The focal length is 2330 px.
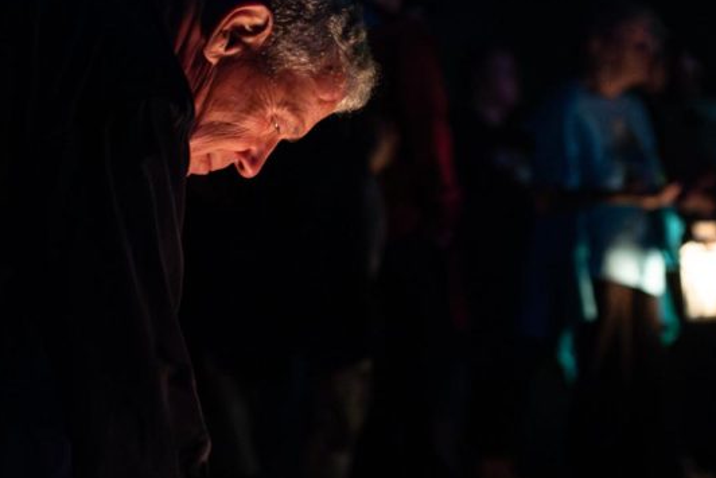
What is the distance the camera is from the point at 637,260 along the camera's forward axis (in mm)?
8059

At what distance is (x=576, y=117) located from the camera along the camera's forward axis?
815 centimetres

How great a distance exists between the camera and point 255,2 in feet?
9.44

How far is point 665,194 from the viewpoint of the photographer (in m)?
8.11

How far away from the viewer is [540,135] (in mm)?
8302

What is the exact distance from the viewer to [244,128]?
303 cm

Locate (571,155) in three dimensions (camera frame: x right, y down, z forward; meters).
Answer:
(0.75, -0.29, 8.18)

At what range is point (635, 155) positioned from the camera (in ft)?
26.8

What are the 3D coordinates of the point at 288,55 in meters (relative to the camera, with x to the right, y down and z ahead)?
(-0.09, -0.23, 2.93)

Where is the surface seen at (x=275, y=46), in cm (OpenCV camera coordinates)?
(-10, -24, 292)

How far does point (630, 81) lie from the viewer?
8175 millimetres

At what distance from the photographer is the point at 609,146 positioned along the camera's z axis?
813 cm
